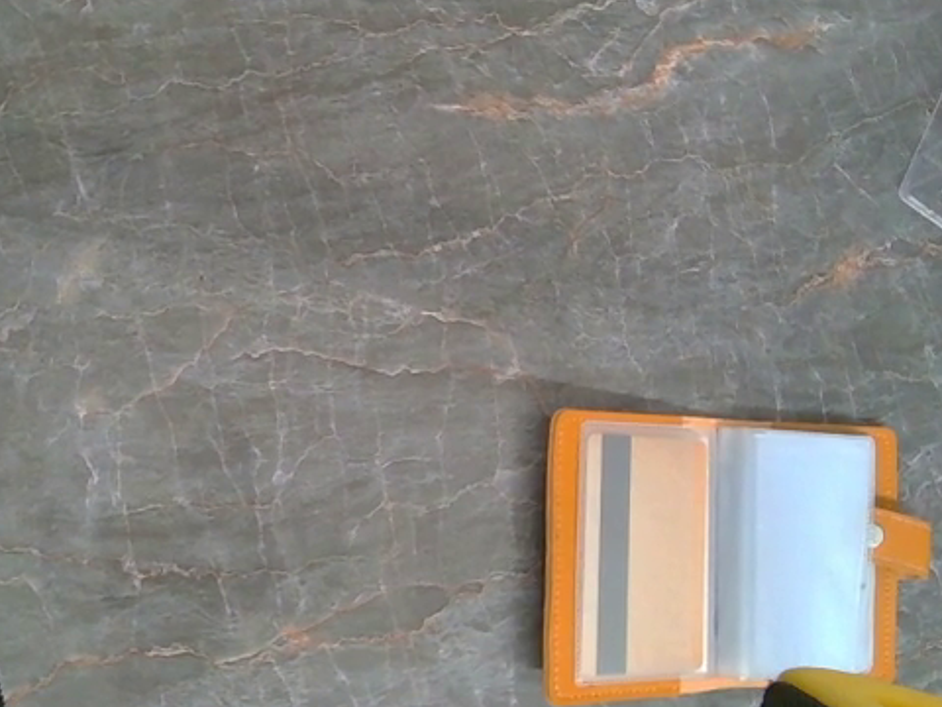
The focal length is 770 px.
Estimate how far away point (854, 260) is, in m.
0.323
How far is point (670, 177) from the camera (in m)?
0.307
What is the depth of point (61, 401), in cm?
25.7
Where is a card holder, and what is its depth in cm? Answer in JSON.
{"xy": [715, 558], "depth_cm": 29.0}
